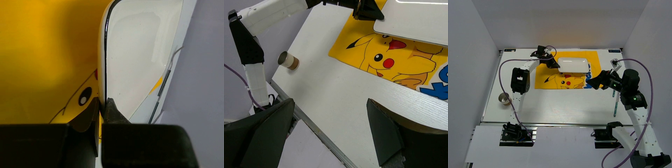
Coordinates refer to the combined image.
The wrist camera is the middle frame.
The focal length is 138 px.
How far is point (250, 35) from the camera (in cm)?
37.3
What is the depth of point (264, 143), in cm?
8.9
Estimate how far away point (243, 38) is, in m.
0.37
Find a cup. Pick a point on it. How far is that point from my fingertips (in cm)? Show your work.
Where the fingertips would meet: at (330, 101), depth ≈ 14.9 cm
Cup: at (288, 61), depth ≈ 66.8 cm
Forward = object depth − fingertip depth = 66.8 − 14.9 = 51.9 cm
Right of the fingertips ≈ -22.4 cm
Down from the fingertips ≈ -13.7 cm
Distance = √(forward² + right² + down²) = √(51.9² + (-22.4)² + (-13.7)²) = 58.2 cm
